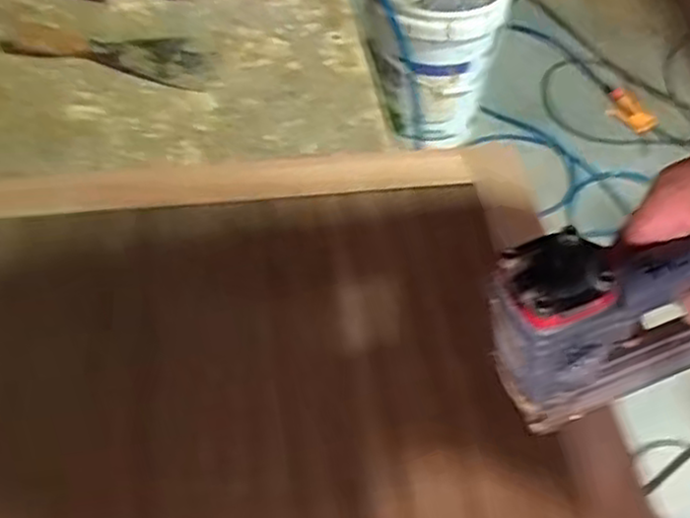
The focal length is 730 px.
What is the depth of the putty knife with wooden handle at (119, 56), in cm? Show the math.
Endpoints: (17, 29), (213, 70)
Actual size ≈ 20.2 cm
Size in the image = √((213 - 17)² + (70 - 29)²) = 200 px
Depth = focal length · actual size / size in the image = 730 · 20.2 / 200 = 73.7 cm
